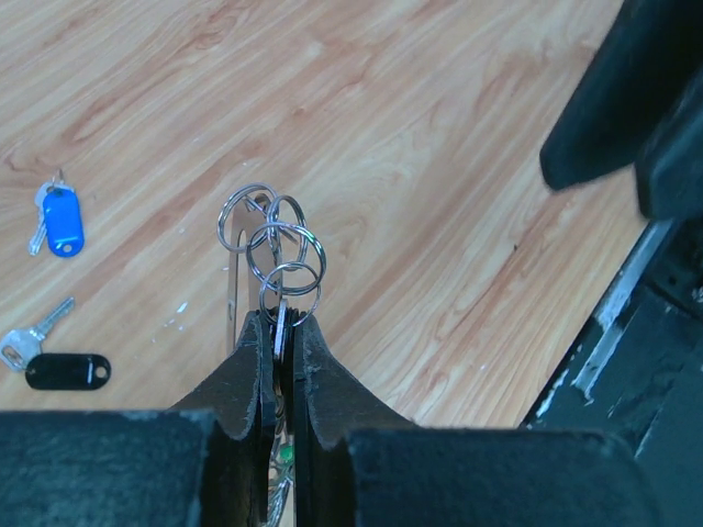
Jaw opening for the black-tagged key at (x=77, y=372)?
about 0.021 meters
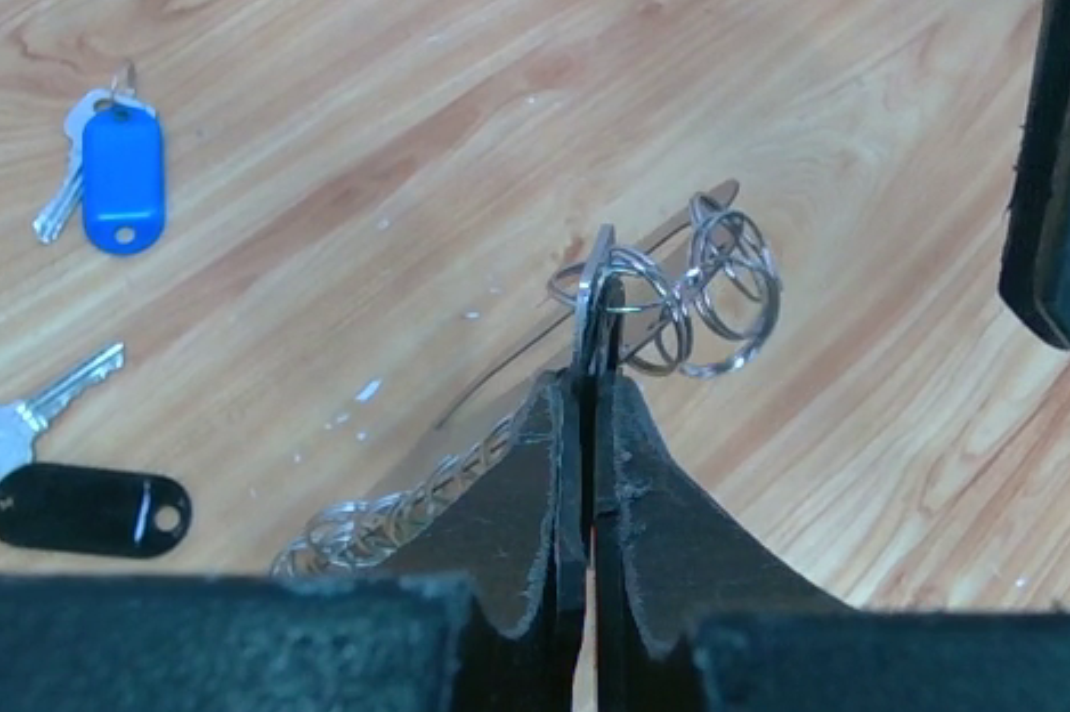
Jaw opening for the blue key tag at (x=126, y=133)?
about 0.022 meters
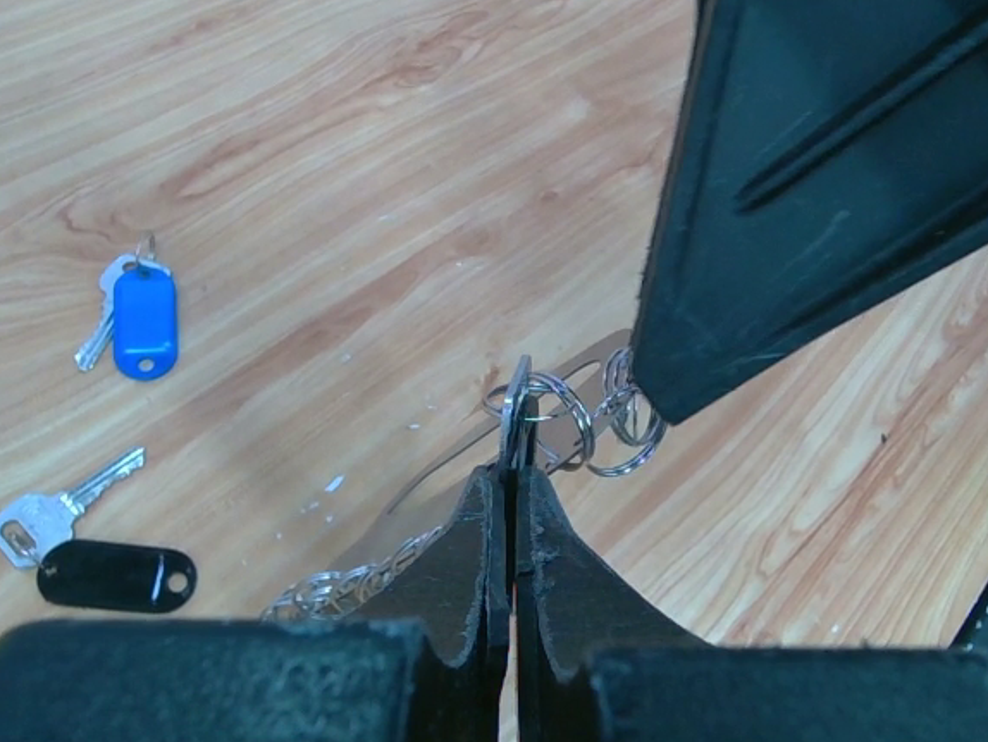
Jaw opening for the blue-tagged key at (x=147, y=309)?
about 0.022 meters
